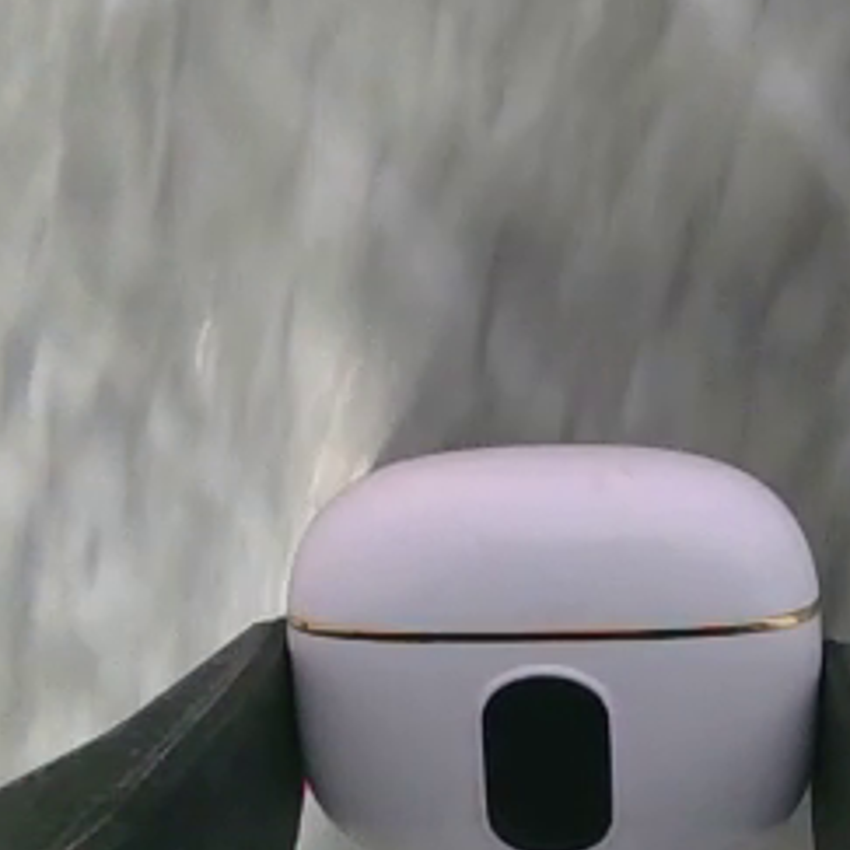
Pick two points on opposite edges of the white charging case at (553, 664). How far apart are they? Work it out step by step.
True size ~ 5.1 cm
Endpoints: (292, 664), (820, 664)
Size in the image = 820 - 292 = 528 px
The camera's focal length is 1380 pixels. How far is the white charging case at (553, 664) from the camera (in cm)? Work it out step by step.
Depth = focal length * true size / size in the image = 1380 * 5.1 / 528 = 13.3 cm
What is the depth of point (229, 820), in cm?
11.3
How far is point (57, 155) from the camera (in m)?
0.144
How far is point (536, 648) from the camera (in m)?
0.127
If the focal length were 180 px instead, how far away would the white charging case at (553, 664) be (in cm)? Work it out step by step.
Depth = focal length * true size / size in the image = 180 * 5.1 / 528 = 1.7 cm
